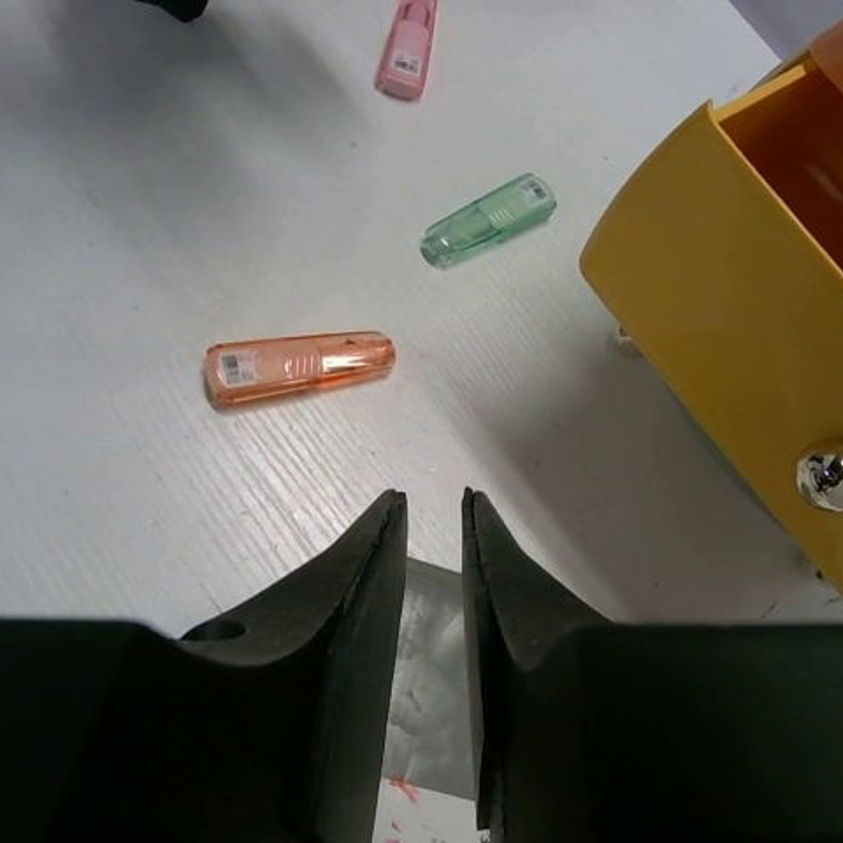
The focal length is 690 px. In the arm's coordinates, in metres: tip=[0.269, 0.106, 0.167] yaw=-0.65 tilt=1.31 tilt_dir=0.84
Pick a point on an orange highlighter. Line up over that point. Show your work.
Orange highlighter: at (253, 369)
Going straight down, the gripper lands at: (333, 612)
Offset right in the image ~ -0.044 m
Offset up in the image ~ 0.098 m
Image right, in the arm's axes = (cos(yaw), sin(yaw)) = (cos(-0.65), sin(-0.65)) = (0.796, -0.605)
Image up, in the arm's axes = (-sin(yaw), cos(yaw)) = (0.605, 0.796)
Move = offset right * image right + offset up * image up = -0.044 * (0.796, -0.605) + 0.098 * (0.605, 0.796) = (0.024, 0.105) m
Target = tip + move = (0.269, 0.106) + (0.024, 0.105) = (0.293, 0.211) m
Length of the move = sqrt(0.024**2 + 0.105**2) = 0.108 m
Lined up already (within 0.02 m)? 0.108 >= 0.02, so no
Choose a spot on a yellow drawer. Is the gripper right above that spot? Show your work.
Yellow drawer: at (775, 352)
Going straight down, the gripper lands at: (333, 612)
Offset right in the image ~ 0.110 m
Offset up in the image ~ 0.064 m
Image right, in the arm's axes = (cos(yaw), sin(yaw)) = (cos(-0.65), sin(-0.65)) = (0.796, -0.605)
Image up, in the arm's axes = (-sin(yaw), cos(yaw)) = (0.605, 0.796)
Move = offset right * image right + offset up * image up = 0.110 * (0.796, -0.605) + 0.064 * (0.605, 0.796) = (0.126, -0.016) m
Target = tip + move = (0.269, 0.106) + (0.126, -0.016) = (0.395, 0.090) m
Length of the move = sqrt(0.126**2 + (-0.016)**2) = 0.127 m
Lined up (within 0.02 m)? 0.127 >= 0.02, so no
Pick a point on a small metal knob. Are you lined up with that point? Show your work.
Small metal knob: at (835, 473)
Going straight down, the gripper lands at: (333, 612)
Offset right in the image ~ 0.128 m
Offset up in the image ~ 0.028 m
Image right, in the arm's axes = (cos(yaw), sin(yaw)) = (cos(-0.65), sin(-0.65)) = (0.796, -0.605)
Image up, in the arm's axes = (-sin(yaw), cos(yaw)) = (0.605, 0.796)
Move = offset right * image right + offset up * image up = 0.128 * (0.796, -0.605) + 0.028 * (0.605, 0.796) = (0.119, -0.055) m
Target = tip + move = (0.269, 0.106) + (0.119, -0.055) = (0.388, 0.051) m
Length of the move = sqrt(0.119**2 + (-0.055)**2) = 0.131 m
Lined up (within 0.02 m)? 0.131 >= 0.02, so no
